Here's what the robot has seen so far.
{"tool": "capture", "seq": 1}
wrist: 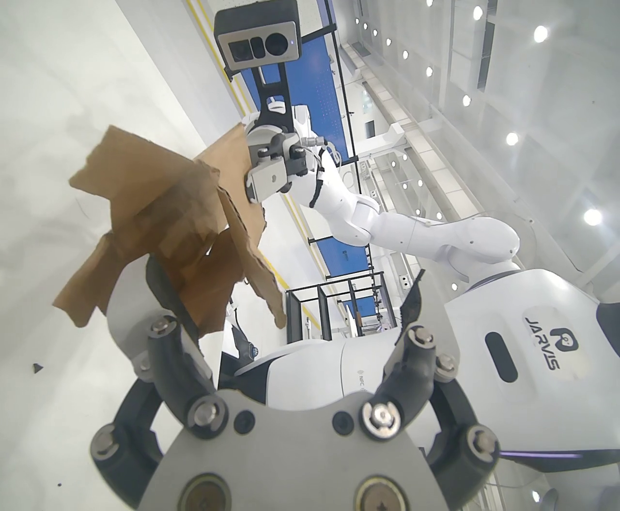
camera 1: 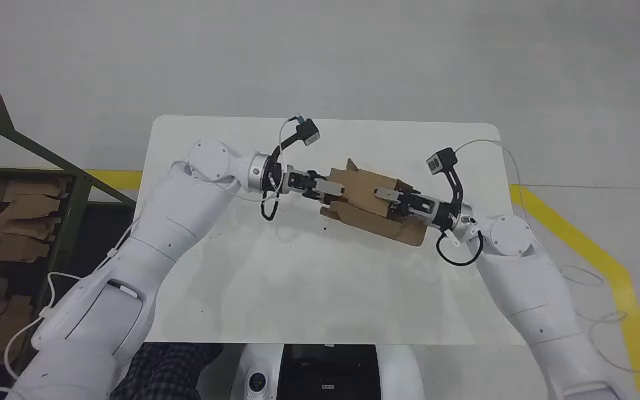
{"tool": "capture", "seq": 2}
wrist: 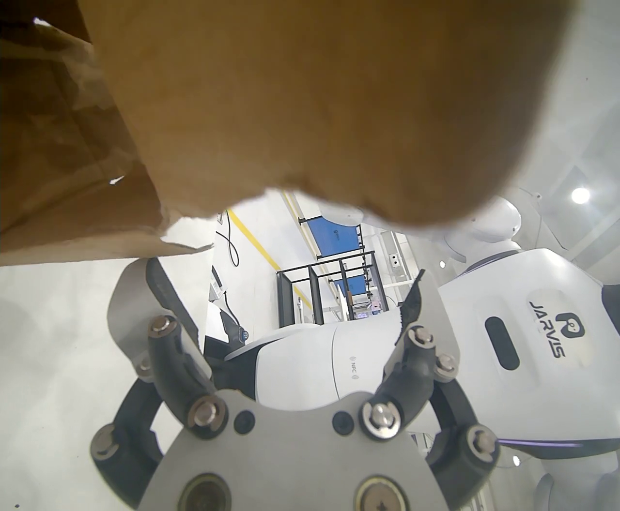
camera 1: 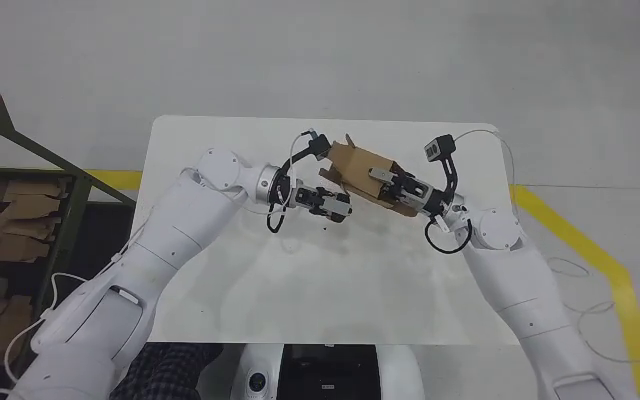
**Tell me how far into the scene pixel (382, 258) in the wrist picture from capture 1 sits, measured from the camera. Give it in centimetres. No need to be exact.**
The photo places pixel (382, 258) in the wrist picture from capture 1 at a depth of 541 cm.

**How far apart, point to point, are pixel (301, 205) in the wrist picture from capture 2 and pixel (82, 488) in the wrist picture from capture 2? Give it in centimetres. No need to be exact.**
Measured in 3D, the distance from pixel (301, 205) in the wrist picture from capture 2 to pixel (82, 488) in the wrist picture from capture 2 is 435 cm.

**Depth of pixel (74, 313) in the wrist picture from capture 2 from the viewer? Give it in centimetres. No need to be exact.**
Along the camera's viewing axis, pixel (74, 313) in the wrist picture from capture 2 is 22 cm out.

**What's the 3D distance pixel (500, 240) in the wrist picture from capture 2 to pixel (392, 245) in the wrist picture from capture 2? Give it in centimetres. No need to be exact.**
Measured point to point, pixel (500, 240) in the wrist picture from capture 2 and pixel (392, 245) in the wrist picture from capture 2 are 525 cm apart.

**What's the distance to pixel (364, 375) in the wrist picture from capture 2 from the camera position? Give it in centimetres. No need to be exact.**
From the lens, pixel (364, 375) in the wrist picture from capture 2 is about 40 cm away.

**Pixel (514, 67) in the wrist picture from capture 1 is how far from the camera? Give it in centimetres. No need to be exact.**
The photo places pixel (514, 67) in the wrist picture from capture 1 at a depth of 302 cm.

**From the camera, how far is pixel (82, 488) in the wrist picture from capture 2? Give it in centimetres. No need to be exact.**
Pixel (82, 488) in the wrist picture from capture 2 lies at roughly 18 cm from the camera.

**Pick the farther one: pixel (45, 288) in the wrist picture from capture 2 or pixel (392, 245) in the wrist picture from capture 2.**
Comparing pixel (45, 288) in the wrist picture from capture 2 with pixel (392, 245) in the wrist picture from capture 2, the object at greater depth is pixel (392, 245) in the wrist picture from capture 2.

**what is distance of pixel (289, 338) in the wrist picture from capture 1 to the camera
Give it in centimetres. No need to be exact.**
The camera depth at pixel (289, 338) in the wrist picture from capture 1 is 239 cm.

